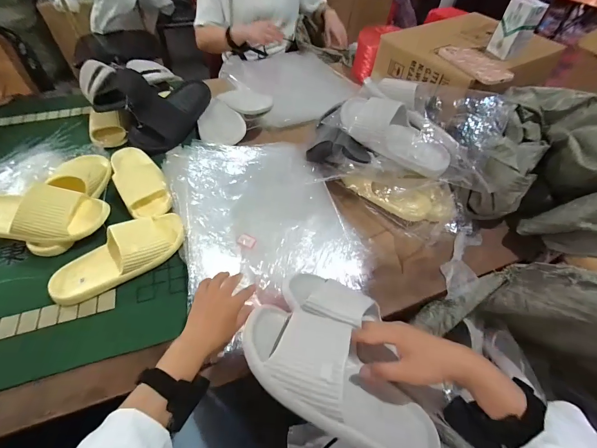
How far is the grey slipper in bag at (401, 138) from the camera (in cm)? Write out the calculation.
Edge pixels: (342, 104), (450, 162)
Physical span across the view ≈ 26.3 cm
Span in pixels = √((450 − 342)² + (162 − 104)²) = 123 px
Focal length ≈ 290 px
Distance from the camera = focal length × physical span / span in pixels = 290 × 26.3 / 123 = 62.0 cm
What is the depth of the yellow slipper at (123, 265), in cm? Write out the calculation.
Edge pixels: (47, 288), (182, 223)
Physical span across the view ≈ 28.5 cm
Span in pixels = √((182 − 47)² + (288 − 223)²) = 150 px
Distance from the camera = focal length × physical span / span in pixels = 290 × 28.5 / 150 = 55.1 cm
